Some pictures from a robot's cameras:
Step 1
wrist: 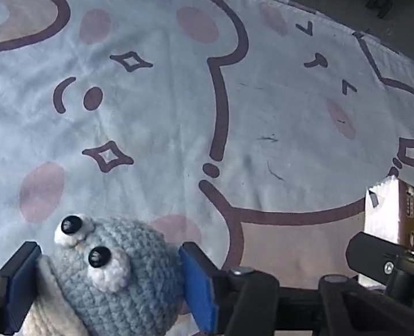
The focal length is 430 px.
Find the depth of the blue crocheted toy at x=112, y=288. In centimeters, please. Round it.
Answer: around 12 cm
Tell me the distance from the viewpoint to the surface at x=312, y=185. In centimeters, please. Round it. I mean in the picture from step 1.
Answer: around 37 cm
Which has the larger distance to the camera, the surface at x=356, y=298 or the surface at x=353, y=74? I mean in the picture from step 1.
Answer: the surface at x=353, y=74
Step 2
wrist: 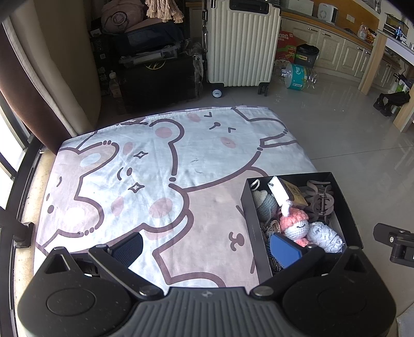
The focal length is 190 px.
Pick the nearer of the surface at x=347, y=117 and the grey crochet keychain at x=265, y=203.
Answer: the grey crochet keychain at x=265, y=203
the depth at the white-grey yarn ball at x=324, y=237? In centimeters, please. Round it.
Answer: around 29 cm
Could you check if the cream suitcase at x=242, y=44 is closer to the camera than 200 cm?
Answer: yes
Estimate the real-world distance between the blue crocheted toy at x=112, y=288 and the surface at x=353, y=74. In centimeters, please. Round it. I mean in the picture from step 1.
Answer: around 44 cm
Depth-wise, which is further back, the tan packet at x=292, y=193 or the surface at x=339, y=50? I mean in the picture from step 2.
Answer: the surface at x=339, y=50
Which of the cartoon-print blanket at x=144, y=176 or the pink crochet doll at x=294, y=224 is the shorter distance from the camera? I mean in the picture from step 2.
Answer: the pink crochet doll
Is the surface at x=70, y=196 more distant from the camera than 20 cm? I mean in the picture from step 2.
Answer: yes
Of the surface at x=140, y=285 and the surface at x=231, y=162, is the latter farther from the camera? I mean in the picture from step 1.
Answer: yes
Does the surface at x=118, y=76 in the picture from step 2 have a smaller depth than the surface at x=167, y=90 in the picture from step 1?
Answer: no
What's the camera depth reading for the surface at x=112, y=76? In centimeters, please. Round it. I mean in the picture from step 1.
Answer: around 35 cm
